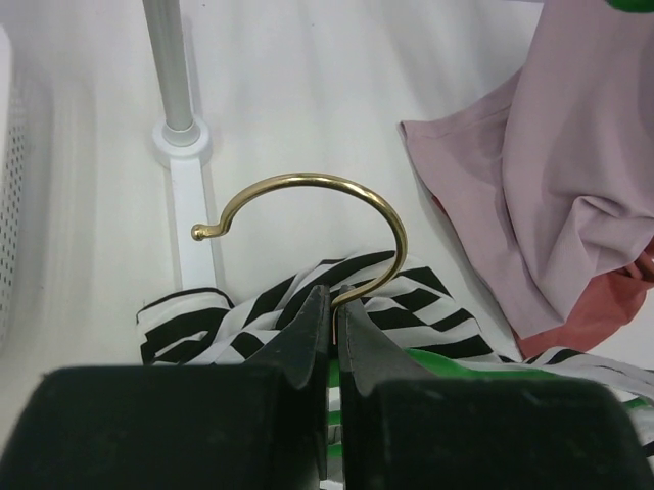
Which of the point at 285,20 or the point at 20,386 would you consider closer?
the point at 20,386

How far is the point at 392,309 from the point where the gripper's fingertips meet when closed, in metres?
0.214

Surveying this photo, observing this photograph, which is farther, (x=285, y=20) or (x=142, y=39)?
(x=285, y=20)

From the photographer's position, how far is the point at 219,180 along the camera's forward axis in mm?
418

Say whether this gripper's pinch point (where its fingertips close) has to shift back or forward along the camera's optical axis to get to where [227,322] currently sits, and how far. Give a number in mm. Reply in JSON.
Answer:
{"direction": "forward", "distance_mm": 178}

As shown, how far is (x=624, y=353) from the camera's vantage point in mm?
446

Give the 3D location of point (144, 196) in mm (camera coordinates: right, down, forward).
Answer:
(-186, -49, 394)

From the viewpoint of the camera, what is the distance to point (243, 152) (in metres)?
0.437

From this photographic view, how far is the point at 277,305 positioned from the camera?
0.350m

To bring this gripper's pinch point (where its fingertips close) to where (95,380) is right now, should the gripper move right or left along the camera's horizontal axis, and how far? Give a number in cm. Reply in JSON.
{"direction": "left", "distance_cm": 2.1}

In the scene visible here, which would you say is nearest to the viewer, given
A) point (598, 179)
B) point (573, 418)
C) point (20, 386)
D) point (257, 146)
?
point (573, 418)

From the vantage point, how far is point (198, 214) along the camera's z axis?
37.8 cm

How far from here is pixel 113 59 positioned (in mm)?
446

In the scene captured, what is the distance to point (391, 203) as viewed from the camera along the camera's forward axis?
454 millimetres

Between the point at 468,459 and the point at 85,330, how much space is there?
1.256ft

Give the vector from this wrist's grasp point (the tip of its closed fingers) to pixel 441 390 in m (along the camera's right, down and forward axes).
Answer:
(0.008, -0.007, -0.116)

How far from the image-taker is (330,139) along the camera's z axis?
46.9 cm

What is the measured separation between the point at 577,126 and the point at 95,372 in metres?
0.460

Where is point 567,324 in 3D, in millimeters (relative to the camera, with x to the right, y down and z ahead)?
(255, 85, 428)

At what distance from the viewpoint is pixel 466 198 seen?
44.2 cm

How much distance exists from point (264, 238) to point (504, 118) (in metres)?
0.312

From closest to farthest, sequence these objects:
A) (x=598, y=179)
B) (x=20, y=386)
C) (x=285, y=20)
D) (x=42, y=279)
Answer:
(x=20, y=386) → (x=42, y=279) → (x=598, y=179) → (x=285, y=20)

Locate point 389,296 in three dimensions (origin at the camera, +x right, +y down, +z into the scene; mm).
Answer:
(52, 46, 361)

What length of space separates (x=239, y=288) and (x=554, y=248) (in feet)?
1.027

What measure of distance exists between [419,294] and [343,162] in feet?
0.602

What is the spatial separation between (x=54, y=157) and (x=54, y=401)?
44.6 cm

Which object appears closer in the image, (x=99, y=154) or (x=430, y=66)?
(x=99, y=154)
